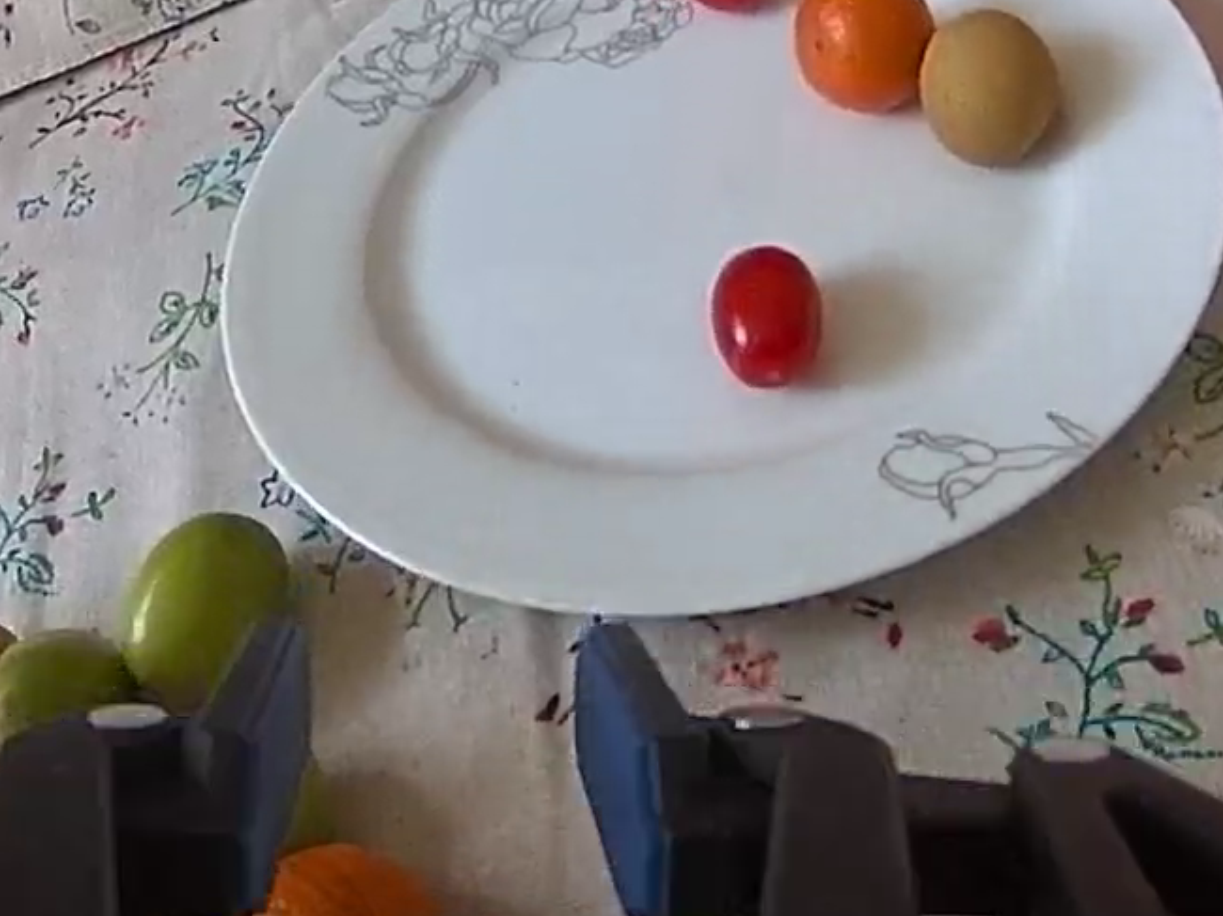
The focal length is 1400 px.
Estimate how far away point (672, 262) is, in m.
0.269
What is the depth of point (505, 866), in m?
0.205
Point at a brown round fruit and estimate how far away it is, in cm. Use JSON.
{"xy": [986, 76], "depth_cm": 23.9}
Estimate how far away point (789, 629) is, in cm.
21.3
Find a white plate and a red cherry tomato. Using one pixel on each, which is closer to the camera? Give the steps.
White plate: at (484, 237), depth ≈ 29.1 cm
Red cherry tomato: at (766, 305), depth ≈ 23.2 cm
Depths: 23.2 < 29.1
Closer to the camera: red cherry tomato
